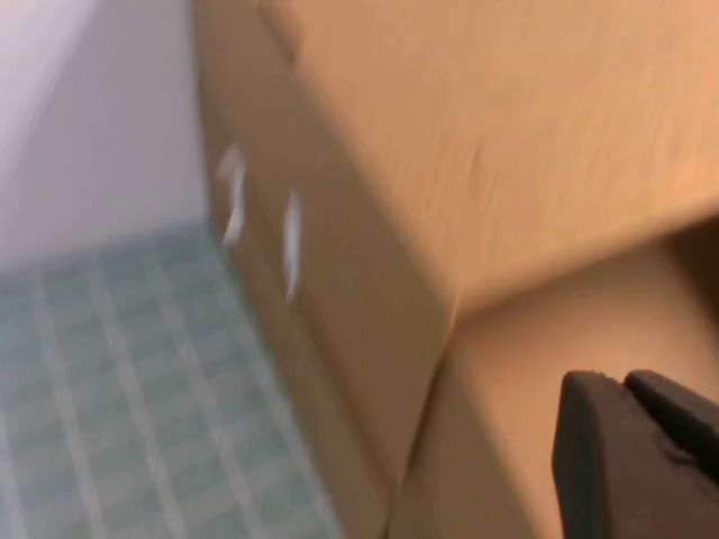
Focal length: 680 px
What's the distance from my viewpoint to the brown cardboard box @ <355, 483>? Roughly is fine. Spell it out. forty-one centimetres
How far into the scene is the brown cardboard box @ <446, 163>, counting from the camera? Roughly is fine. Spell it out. twenty-nine centimetres
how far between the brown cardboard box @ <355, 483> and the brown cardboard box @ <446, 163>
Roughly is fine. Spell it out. twenty-one centimetres
